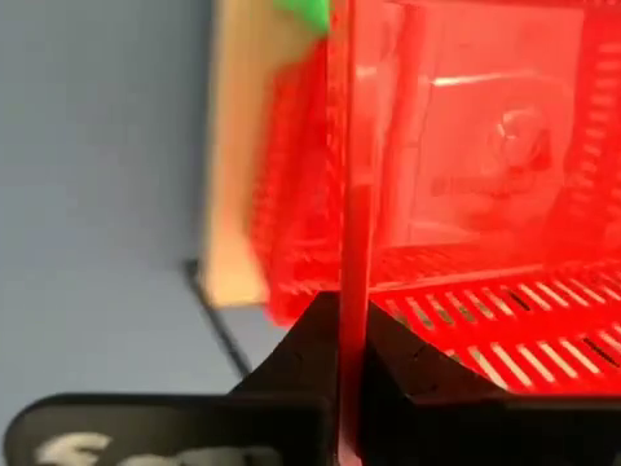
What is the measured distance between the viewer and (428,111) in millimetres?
199

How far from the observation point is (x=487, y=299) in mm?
203

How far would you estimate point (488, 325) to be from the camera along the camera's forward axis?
0.19 metres

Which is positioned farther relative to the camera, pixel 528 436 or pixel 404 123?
pixel 404 123

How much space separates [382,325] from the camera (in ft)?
0.27

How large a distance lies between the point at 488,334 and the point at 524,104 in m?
0.12

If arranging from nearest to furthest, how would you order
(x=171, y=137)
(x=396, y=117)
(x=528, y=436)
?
1. (x=528, y=436)
2. (x=396, y=117)
3. (x=171, y=137)

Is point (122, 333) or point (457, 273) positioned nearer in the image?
point (457, 273)

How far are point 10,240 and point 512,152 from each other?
26.5 centimetres

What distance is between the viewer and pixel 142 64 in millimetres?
215

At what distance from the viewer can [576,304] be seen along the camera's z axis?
20.5cm

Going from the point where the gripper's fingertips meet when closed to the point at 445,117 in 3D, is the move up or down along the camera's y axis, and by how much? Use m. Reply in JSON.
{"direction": "up", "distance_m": 0.075}

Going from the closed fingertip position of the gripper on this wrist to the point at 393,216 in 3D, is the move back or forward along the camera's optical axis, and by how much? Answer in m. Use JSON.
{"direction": "forward", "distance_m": 0.101}

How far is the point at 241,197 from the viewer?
0.722ft

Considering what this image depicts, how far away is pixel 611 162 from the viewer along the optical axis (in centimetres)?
22.8

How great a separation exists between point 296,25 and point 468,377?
181mm

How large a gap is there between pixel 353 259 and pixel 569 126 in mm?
202

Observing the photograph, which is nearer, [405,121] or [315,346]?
[315,346]

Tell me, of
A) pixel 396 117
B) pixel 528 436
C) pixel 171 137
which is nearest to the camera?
pixel 528 436

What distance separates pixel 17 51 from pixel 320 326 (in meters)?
0.20

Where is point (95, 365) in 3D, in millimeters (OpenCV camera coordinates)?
(-144, 89, 272)

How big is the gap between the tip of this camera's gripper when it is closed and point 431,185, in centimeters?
12.2

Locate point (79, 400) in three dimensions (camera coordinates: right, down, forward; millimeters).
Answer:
(-19, 14, 34)

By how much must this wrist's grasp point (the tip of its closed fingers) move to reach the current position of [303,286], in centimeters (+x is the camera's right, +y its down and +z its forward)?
(-1.0, 0.4, 7.4)

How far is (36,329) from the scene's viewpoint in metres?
0.24

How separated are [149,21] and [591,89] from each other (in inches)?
8.95

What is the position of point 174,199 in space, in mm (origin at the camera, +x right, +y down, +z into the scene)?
(-84, -20, 255)
